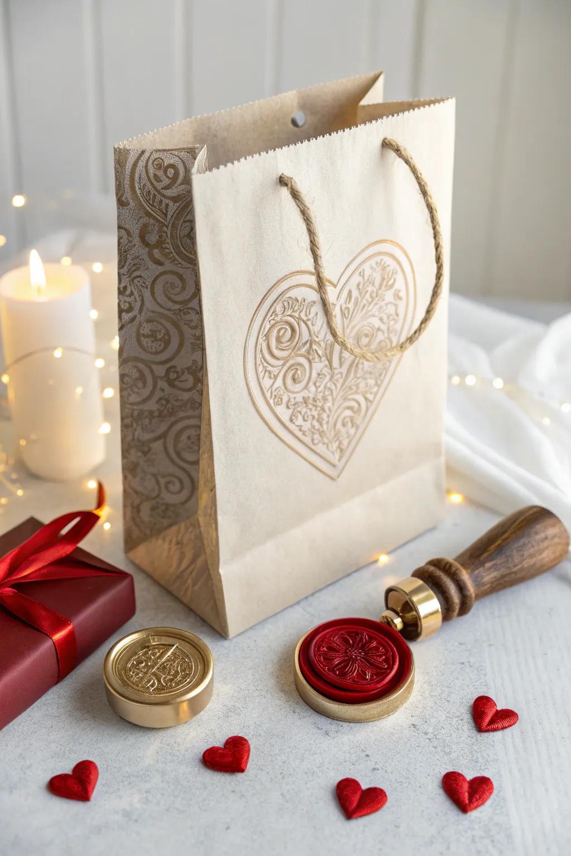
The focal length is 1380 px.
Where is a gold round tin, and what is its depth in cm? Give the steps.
Position in the image: (353, 710)
Endpoints: (295, 687), (403, 704)
Size in the image = sqrt((403 - 295)**2 + (704 - 687)**2) = 109 px
Physical size ~ 3.8 cm
Depth = focal length * physical size / size in the image = 1380 * 3.8 / 109 = 48.1 cm
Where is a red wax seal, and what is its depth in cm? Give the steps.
Position in the image: (354, 660)
Endpoints: (299, 657), (411, 662)
Size in the image = sqrt((411 - 299)**2 + (662 - 657)**2) = 112 px
Physical size ~ 4.0 cm
Depth = focal length * physical size / size in the image = 1380 * 4.0 / 112 = 49.3 cm
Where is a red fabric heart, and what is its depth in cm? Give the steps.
Position in the image: (359, 798)
Endpoints: (337, 793), (385, 804)
Size in the image = sqrt((385 - 337)**2 + (804 - 793)**2) = 49 px
Physical size ~ 1.6 cm
Depth = focal length * physical size / size in the image = 1380 * 1.6 / 49 = 45.1 cm
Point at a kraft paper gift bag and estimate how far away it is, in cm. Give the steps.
Position in the image: (281, 343)
Endpoints: (239, 630), (316, 86)
Size in the image = sqrt((316 - 239)**2 + (630 - 86)**2) = 549 px
Physical size ~ 19.9 cm
Depth = focal length * physical size / size in the image = 1380 * 19.9 / 549 = 50.0 cm
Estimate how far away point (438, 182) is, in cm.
51.0
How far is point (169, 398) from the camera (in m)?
0.499
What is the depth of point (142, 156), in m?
0.459
